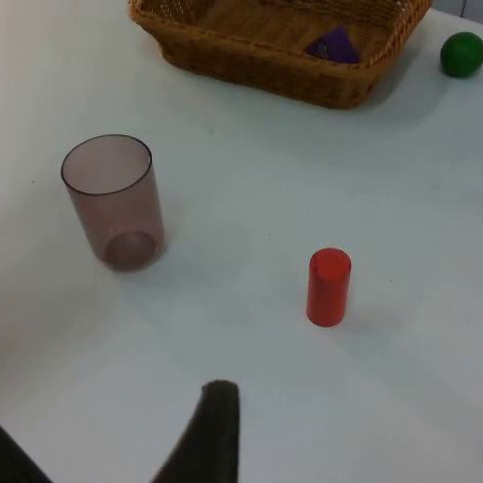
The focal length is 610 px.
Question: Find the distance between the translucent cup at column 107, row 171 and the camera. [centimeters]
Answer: 49.9cm

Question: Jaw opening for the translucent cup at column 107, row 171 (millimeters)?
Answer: 63mm

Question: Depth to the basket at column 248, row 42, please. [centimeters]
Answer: 60.9cm

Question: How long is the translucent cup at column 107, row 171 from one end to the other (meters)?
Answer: 0.110m

